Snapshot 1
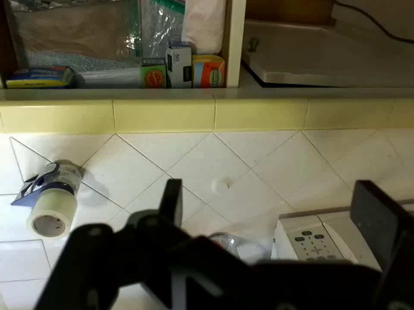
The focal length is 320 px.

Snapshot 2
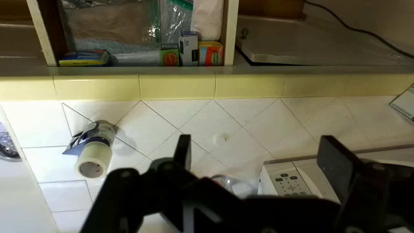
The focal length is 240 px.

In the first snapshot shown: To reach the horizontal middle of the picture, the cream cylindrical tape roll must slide right.
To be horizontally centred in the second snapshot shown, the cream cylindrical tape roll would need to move right.
